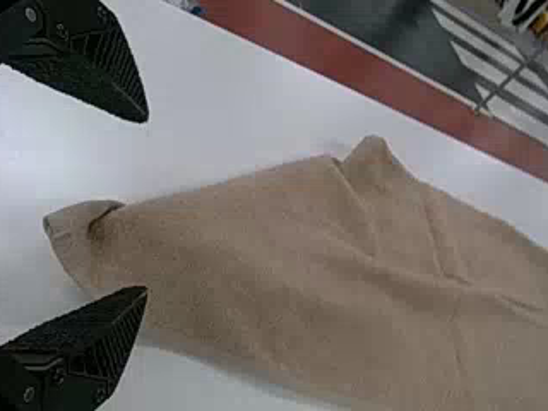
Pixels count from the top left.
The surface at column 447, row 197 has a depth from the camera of 514 mm.
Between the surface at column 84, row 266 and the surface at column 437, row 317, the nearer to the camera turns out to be the surface at column 84, row 266.
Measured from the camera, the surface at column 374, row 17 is 3478 mm away.
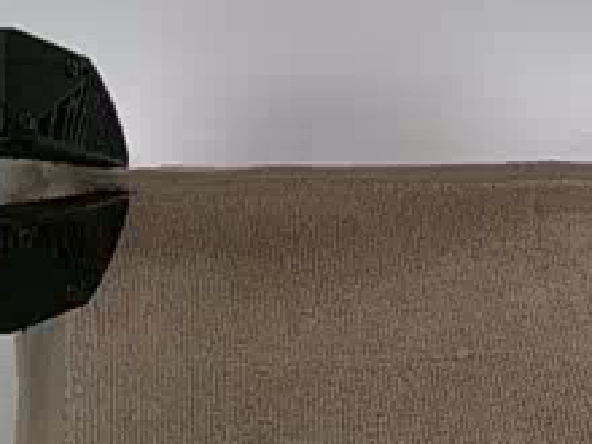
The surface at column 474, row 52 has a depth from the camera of 306 mm.
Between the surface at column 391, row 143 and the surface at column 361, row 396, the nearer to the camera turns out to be the surface at column 361, row 396.
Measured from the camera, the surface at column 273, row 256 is 245 mm away.
